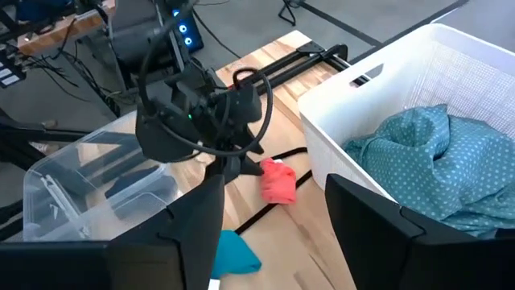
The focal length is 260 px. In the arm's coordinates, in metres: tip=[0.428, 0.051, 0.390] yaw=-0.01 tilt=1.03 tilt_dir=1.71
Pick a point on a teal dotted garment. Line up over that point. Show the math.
Teal dotted garment: pixel (437, 157)
Going straight down, the gripper lands: below the image
Offset right in the image ≈ 0.170 m
Offset up in the image ≈ 0.133 m
Image right, in the arm's axes = (cos(yaw), sin(yaw)) = (cos(-0.01), sin(-0.01)) = (1.000, -0.010)
Image up, in the arm's axes = (-sin(yaw), cos(yaw)) = (0.010, 1.000)
Move = offset right × image right + offset up × image up = 0.170 × (1.000, -0.010) + 0.133 × (0.010, 1.000) = (0.171, 0.131) m
Target = tip + move = (0.428, 0.051) + (0.171, 0.131) = (0.599, 0.182) m
Length of the move = √(0.171² + 0.131²) = 0.215 m
Already lined up (within 0.02 m)? 0.215 ≥ 0.02, so no
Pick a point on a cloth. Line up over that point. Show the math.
Cloth: pixel (278, 177)
Going straight down, the gripper lands: below the image
Offset right in the image ≈ -0.056 m
Offset up in the image ≈ 0.209 m
Image right, in the arm's axes = (cos(yaw), sin(yaw)) = (cos(-0.01), sin(-0.01)) = (1.000, -0.010)
Image up, in the arm's axes = (-sin(yaw), cos(yaw)) = (0.010, 1.000)
Move = offset right × image right + offset up × image up = -0.056 × (1.000, -0.010) + 0.209 × (0.010, 1.000) = (-0.054, 0.210) m
Target = tip + move = (0.428, 0.051) + (-0.054, 0.210) = (0.374, 0.261) m
Length of the move = √((-0.054)² + 0.210²) = 0.217 m
Already lined up (within 0.02 m)? 0.217 ≥ 0.02, so no
